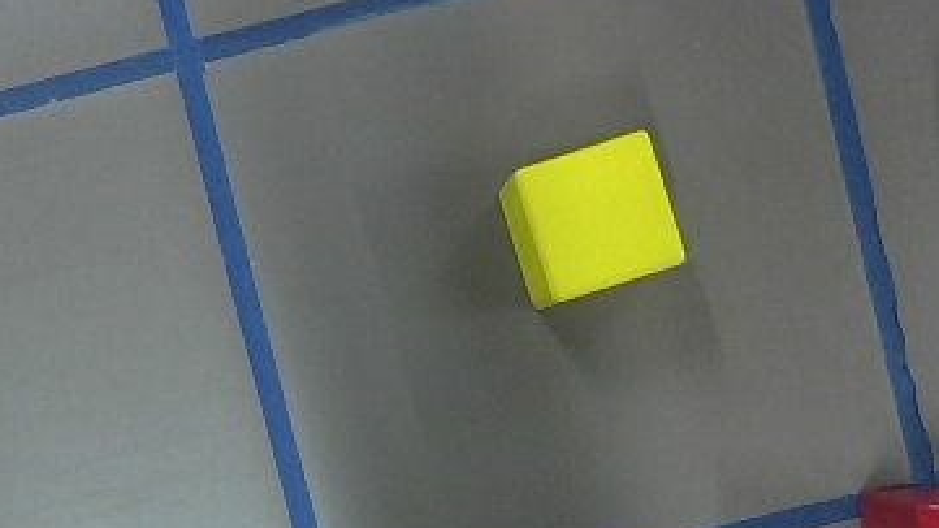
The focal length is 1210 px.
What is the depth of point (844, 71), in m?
0.468
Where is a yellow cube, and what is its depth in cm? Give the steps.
Pixel: (591, 211)
Edge pixels: (515, 243), (666, 195)
Size in pixels = sqrt((666 - 515)^2 + (243 - 195)^2) = 158 px
Real size ≈ 5.5 cm
Depth = focal length * real size / size in pixels = 1210 * 5.5 / 158 = 42.1 cm
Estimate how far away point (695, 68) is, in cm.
46.9
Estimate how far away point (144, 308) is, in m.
0.478
